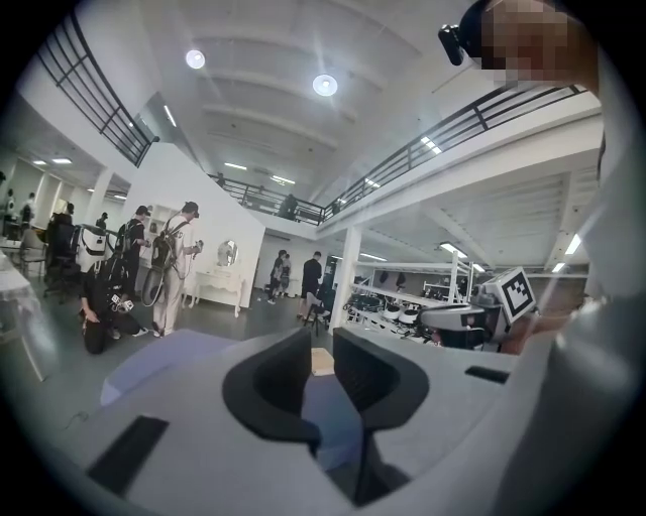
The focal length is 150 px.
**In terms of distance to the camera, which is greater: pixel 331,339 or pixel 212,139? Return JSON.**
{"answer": "pixel 212,139"}

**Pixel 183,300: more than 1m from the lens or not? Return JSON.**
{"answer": true}

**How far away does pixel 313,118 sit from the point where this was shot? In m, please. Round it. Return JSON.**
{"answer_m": 4.1}

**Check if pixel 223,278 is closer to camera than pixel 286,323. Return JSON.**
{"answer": true}

